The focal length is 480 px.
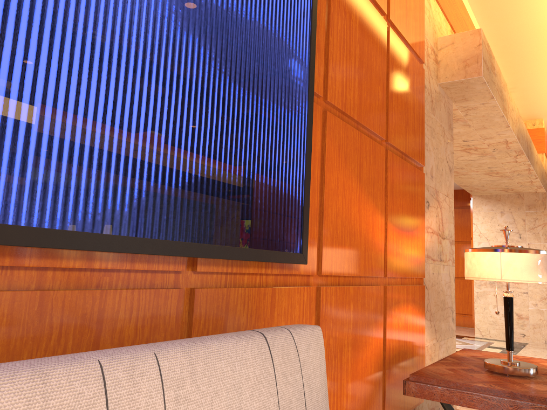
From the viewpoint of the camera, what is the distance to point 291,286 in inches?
75.3

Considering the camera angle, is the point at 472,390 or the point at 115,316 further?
the point at 472,390

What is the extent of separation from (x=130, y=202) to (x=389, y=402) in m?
2.15

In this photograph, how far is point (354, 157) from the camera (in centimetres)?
243

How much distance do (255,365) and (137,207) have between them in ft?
1.63

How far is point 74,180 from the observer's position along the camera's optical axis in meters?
1.05

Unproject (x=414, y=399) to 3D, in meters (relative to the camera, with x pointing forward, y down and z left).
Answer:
(3.09, 1.23, -0.90)

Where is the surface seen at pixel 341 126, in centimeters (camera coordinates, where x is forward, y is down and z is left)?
(232, -38, -33)

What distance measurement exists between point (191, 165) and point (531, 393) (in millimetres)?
1923

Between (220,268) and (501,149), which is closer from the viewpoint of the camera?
(220,268)

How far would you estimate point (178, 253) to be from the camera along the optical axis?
51.1 inches

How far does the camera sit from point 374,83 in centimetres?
270

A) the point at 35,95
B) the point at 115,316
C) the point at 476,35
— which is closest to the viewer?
the point at 35,95

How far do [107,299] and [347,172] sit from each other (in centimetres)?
147

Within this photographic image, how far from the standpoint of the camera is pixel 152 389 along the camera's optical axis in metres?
0.94

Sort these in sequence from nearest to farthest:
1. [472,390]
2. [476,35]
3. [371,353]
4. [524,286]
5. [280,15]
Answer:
[280,15], [472,390], [371,353], [476,35], [524,286]

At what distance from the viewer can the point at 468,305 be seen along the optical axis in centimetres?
1066

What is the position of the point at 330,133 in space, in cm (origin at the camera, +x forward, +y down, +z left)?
(222, -33, -27)

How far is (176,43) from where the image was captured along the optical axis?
51.8 inches

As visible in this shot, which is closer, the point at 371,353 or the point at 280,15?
the point at 280,15

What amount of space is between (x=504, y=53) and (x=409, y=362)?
520cm

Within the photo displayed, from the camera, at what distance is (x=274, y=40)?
1740 mm

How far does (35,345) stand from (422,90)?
10.4 ft
